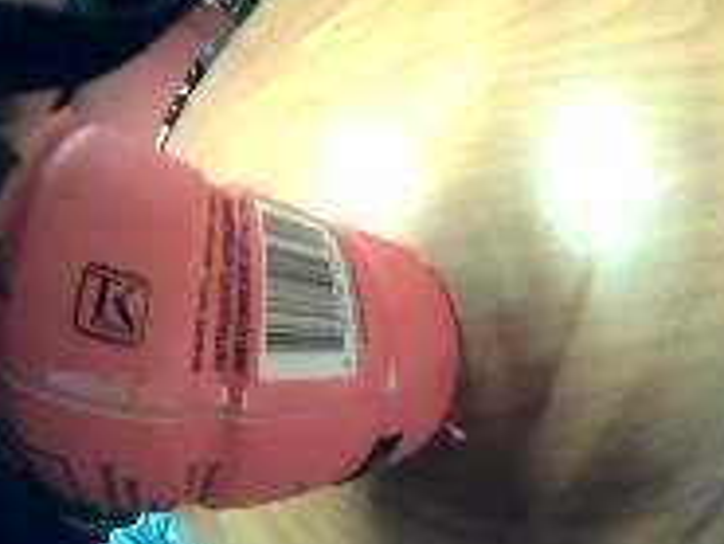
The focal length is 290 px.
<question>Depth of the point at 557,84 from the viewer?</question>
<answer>It's roughly 56mm from the lens.</answer>
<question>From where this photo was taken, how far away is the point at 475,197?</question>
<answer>73mm, roughly.</answer>
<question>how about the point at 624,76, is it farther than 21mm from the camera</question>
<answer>Yes.</answer>
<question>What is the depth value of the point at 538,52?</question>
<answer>60mm.</answer>
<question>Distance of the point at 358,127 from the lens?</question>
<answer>Roughly 118mm from the viewpoint.</answer>
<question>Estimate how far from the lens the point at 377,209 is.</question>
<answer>The point at 377,209 sits about 102mm away.</answer>
